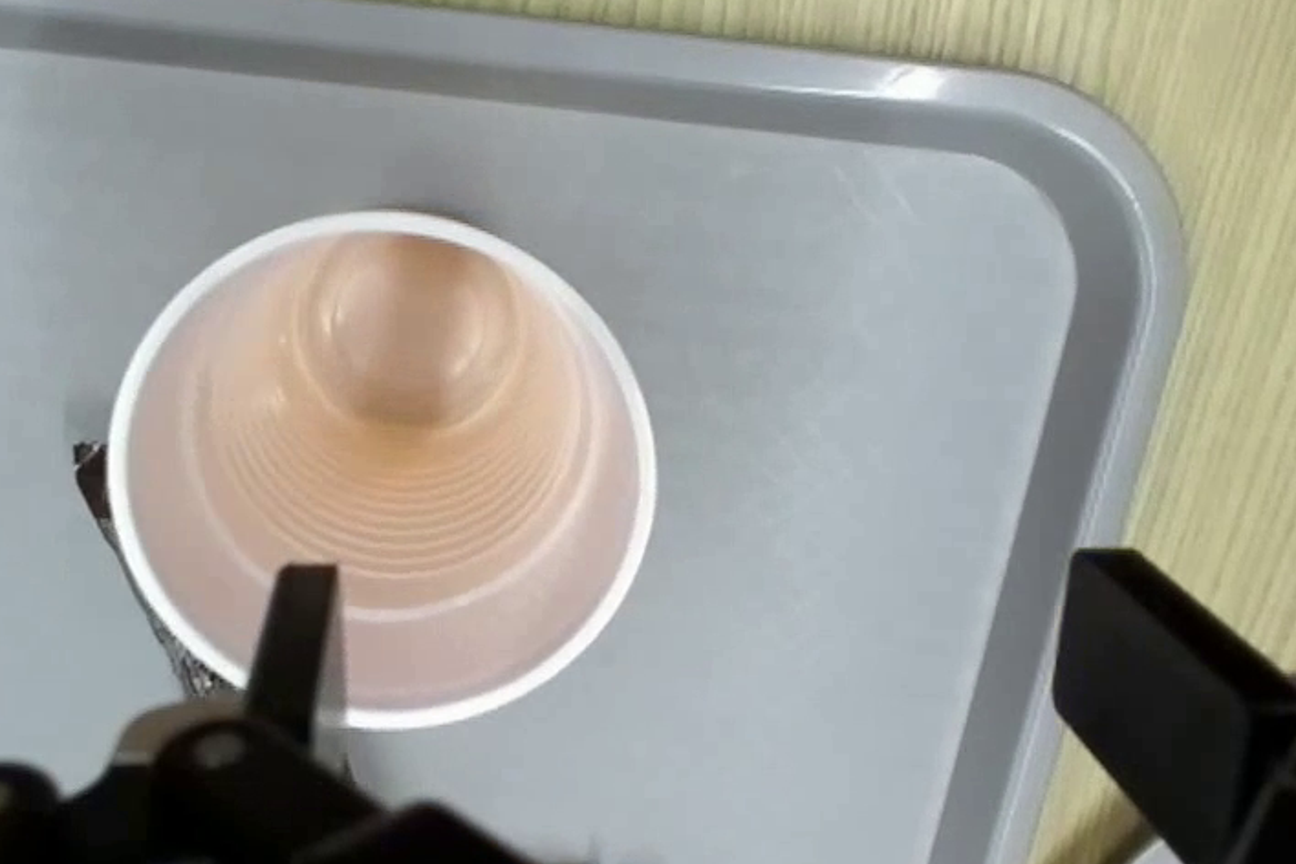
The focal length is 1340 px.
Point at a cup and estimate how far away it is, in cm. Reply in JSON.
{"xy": [378, 403], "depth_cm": 34.5}
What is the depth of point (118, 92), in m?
0.32
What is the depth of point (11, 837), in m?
0.10
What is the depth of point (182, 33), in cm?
30.7
